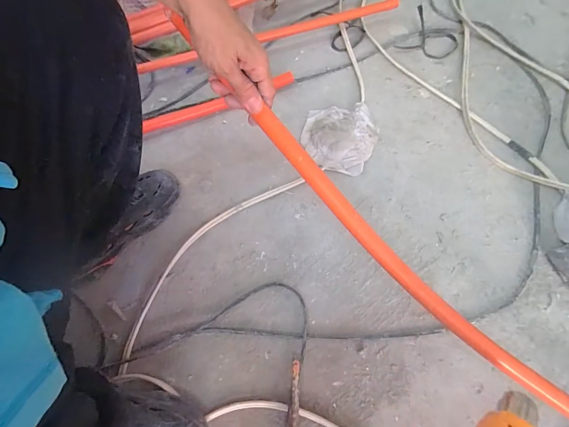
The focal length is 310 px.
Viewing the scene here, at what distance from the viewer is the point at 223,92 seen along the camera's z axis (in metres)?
0.39

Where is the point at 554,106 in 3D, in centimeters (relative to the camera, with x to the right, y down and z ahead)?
(60.0, -23.9, 67.1)

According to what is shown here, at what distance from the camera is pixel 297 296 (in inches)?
21.39

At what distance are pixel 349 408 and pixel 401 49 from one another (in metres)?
0.79

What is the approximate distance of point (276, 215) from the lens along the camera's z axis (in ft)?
2.00

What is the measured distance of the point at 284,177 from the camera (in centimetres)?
63.3

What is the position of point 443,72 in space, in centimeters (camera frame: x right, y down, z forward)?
(38.2, -33.9, 73.2)

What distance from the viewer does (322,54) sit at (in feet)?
2.58

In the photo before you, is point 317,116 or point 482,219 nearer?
point 482,219

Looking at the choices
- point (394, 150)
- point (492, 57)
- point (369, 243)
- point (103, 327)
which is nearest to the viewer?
point (369, 243)

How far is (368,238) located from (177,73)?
67.7 cm

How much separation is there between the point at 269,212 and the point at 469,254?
377 millimetres

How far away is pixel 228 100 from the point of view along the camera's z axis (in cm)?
39.5

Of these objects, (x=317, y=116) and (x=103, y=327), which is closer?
(x=103, y=327)

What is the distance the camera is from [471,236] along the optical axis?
0.56m

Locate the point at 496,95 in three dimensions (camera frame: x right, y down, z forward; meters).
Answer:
(0.478, -0.267, 0.685)

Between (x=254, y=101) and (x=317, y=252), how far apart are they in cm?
31.1

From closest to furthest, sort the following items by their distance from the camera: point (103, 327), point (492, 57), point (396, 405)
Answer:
1. point (396, 405)
2. point (103, 327)
3. point (492, 57)

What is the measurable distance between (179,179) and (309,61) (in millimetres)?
440

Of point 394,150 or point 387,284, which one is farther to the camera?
point 394,150

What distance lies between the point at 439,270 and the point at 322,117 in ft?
1.30

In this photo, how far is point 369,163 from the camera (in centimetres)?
63.3

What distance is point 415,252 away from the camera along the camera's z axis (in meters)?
0.56
